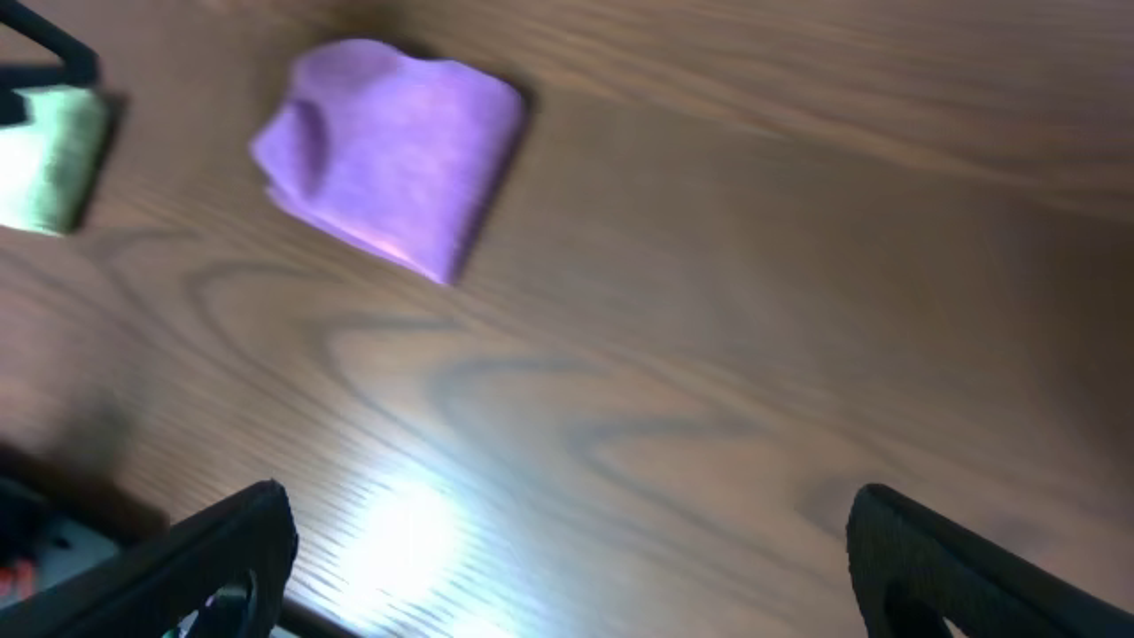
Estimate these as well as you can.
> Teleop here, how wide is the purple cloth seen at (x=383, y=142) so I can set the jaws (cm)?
15.2
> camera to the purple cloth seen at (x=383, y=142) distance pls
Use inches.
14.8
